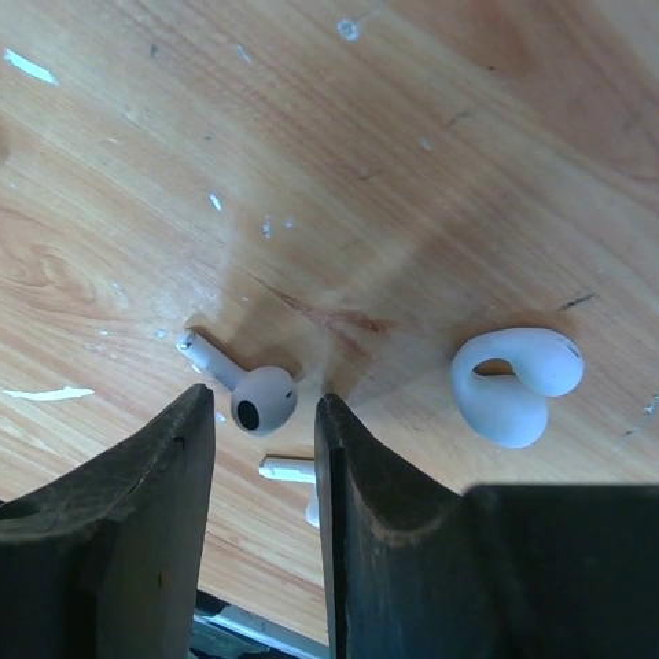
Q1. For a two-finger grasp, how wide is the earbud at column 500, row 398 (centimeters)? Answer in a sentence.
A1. The earbud at column 500, row 398 measures 2.0 cm across.

